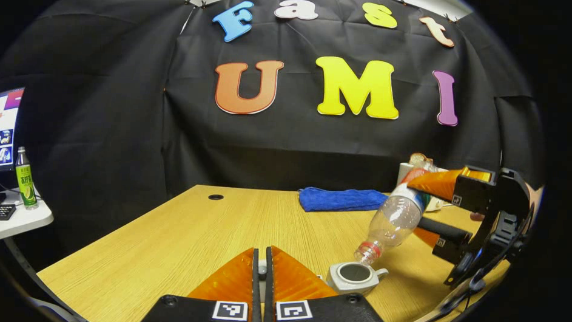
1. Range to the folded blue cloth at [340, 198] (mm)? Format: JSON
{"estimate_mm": 605}
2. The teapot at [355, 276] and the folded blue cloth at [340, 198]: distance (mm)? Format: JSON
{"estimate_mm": 435}
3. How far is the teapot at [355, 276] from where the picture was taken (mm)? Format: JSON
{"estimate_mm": 180}
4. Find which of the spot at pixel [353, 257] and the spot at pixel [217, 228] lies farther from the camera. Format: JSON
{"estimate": "spot at pixel [217, 228]"}
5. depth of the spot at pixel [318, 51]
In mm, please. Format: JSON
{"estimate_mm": 717}
